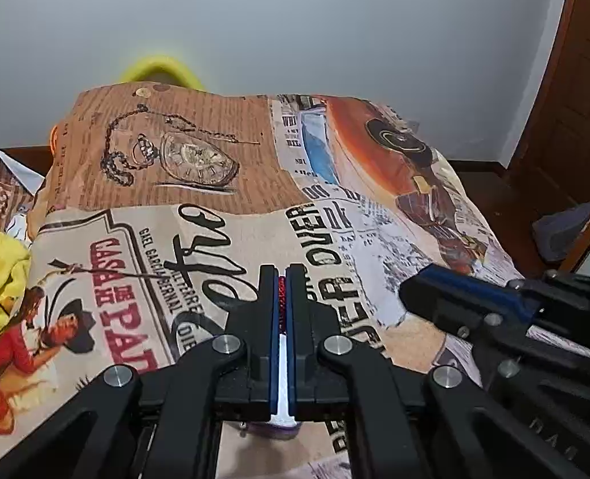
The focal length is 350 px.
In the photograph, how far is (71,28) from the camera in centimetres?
92.0

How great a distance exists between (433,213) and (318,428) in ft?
1.522

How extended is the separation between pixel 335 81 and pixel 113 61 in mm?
931

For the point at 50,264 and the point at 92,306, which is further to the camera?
the point at 50,264

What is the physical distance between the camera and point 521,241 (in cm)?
154.8

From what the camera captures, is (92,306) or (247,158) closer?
(92,306)

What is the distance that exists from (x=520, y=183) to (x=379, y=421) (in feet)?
7.592

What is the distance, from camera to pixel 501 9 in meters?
1.294

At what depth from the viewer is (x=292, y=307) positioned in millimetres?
102

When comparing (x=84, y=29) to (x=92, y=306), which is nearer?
(x=92, y=306)

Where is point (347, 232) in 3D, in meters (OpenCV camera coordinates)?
(0.066, -0.009, 0.441)

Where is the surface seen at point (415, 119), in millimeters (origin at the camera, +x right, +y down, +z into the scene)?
(625, -596, 1646)

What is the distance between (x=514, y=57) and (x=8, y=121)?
260.1 cm

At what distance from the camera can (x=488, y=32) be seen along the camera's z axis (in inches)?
54.16

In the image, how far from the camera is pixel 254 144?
0.652 meters

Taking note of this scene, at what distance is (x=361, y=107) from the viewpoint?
762 millimetres

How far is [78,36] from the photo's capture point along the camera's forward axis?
951 millimetres

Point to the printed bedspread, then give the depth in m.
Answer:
(181,184), 0.477 m
